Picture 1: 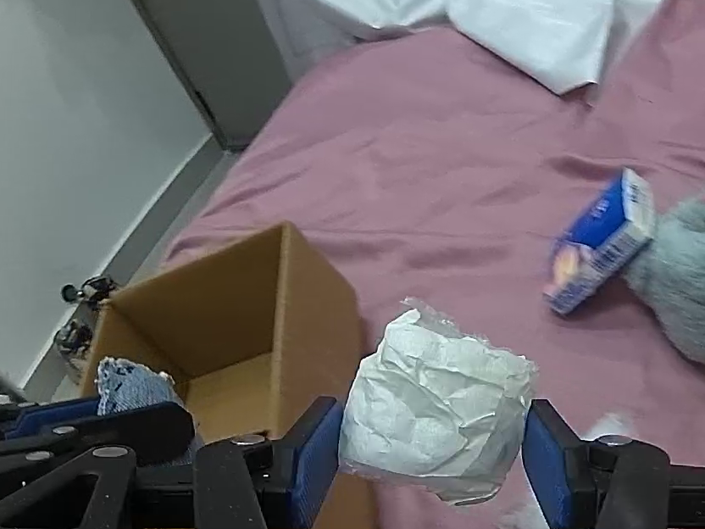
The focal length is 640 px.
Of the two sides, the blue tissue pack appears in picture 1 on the right.
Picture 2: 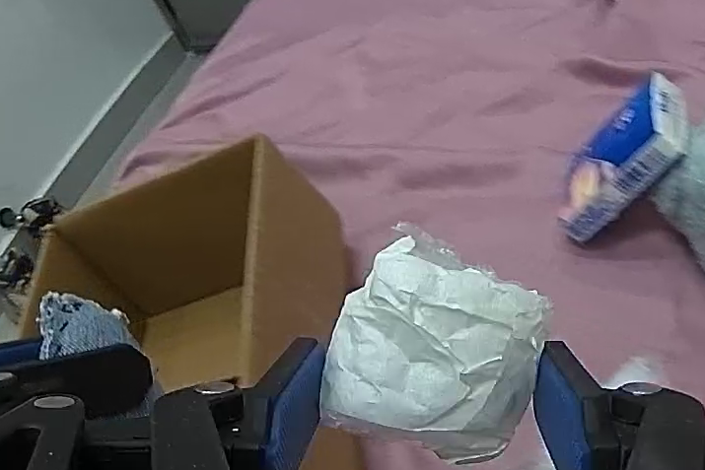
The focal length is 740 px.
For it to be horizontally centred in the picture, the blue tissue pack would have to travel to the left.
